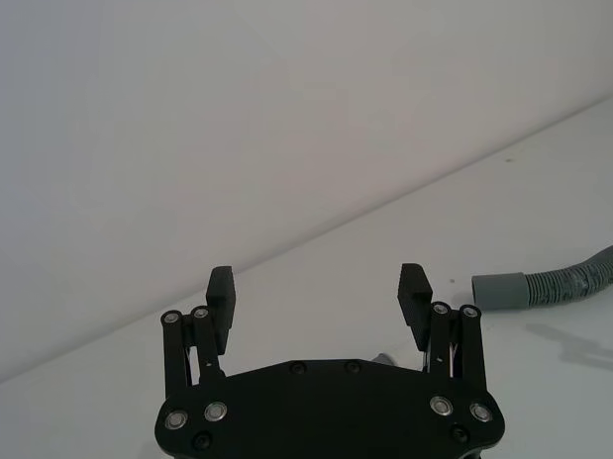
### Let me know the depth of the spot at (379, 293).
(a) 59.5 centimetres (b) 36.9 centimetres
(b)

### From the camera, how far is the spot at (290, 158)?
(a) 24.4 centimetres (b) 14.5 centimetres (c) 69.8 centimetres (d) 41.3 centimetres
(d)

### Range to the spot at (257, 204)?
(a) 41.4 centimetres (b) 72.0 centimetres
(a)

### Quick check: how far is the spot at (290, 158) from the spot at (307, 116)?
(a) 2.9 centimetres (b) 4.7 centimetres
(b)

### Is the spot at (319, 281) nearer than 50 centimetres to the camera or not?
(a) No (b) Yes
(b)

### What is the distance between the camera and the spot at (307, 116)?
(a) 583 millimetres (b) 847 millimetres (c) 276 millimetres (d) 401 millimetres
(d)

